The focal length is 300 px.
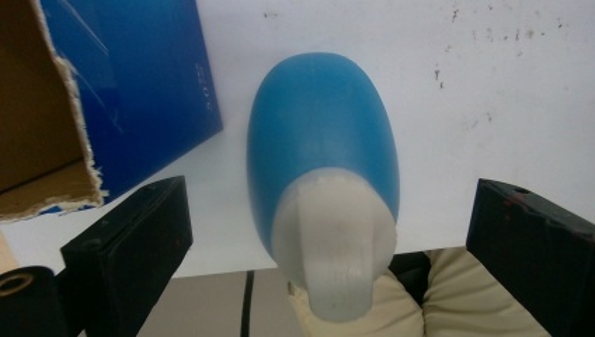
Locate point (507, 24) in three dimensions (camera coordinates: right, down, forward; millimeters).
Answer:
(169, -115, 240)

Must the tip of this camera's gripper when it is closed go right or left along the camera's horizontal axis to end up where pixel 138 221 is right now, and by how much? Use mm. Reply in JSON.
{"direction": "left", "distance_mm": 47}

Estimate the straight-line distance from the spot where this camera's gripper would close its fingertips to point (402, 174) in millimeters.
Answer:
185

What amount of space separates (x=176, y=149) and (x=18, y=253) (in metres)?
0.26

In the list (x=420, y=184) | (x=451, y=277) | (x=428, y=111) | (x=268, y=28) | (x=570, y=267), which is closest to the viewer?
(x=570, y=267)

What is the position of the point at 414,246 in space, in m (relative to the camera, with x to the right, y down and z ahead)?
(0.118, 0.078, 0.301)

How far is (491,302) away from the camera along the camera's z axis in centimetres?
46.1

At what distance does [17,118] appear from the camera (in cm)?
17.2

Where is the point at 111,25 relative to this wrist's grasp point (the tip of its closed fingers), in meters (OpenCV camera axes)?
(-0.080, -0.060, 0.000)

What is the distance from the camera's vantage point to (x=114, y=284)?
61mm

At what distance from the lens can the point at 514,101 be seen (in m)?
0.26

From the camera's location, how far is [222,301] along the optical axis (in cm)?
104.2

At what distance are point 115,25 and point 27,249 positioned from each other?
290mm

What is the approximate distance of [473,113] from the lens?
0.26 metres

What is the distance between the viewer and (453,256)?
486 millimetres

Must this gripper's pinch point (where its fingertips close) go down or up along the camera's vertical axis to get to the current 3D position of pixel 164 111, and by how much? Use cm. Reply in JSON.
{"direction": "up", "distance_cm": 3.5}

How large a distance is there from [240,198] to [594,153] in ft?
1.07

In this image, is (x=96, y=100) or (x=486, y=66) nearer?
(x=96, y=100)

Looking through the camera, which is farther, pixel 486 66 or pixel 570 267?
pixel 486 66

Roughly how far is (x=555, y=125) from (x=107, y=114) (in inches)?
13.23

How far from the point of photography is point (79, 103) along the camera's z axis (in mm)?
91

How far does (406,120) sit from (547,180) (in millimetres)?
152

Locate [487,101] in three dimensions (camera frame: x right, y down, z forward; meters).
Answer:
(0.164, -0.057, 0.258)

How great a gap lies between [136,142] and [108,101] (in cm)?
2.0

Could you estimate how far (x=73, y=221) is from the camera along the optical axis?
0.28m

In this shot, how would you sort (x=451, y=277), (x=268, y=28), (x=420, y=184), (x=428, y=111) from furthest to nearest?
(x=451, y=277) → (x=420, y=184) → (x=428, y=111) → (x=268, y=28)

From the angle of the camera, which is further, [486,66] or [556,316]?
[486,66]
